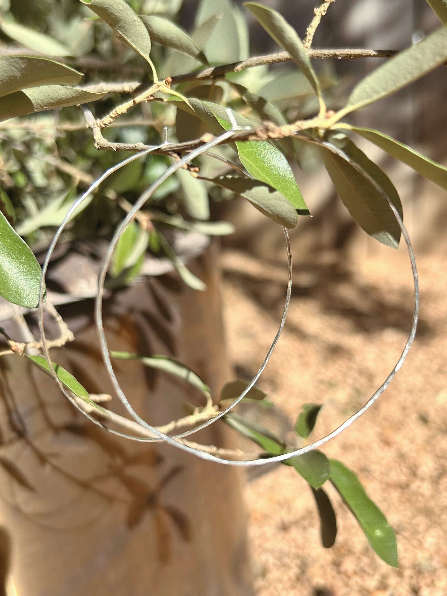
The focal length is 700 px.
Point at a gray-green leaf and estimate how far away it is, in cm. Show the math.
Location: (364, 196)
Endpoints: (322, 147), (397, 246)
Apparent size = √((397 − 322)² + (246 − 147)²) = 124 px
Real size ≈ 2.6 cm
Depth = focal length × real size / apparent size = 700 × 2.6 / 124 = 14.7 cm
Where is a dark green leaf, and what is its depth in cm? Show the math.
Location: (263, 160)
Endpoints: (196, 100), (307, 214)
Apparent size = √((307 − 196)² + (214 − 100)²) = 159 px
Real size ≈ 3.1 cm
Depth = focal length × real size / apparent size = 700 × 3.1 / 159 = 13.6 cm
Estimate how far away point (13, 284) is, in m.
0.137
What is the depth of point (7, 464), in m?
0.191
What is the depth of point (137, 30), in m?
0.139
